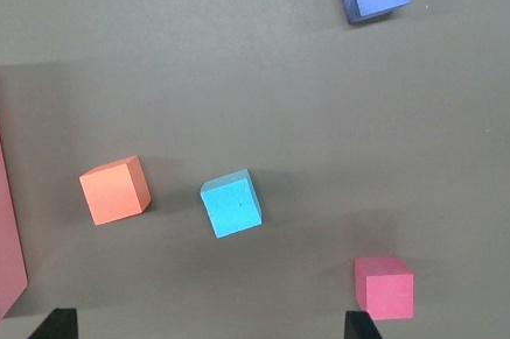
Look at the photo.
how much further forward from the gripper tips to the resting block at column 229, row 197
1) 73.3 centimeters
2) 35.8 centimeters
2)
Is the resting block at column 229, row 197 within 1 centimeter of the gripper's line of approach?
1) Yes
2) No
2)
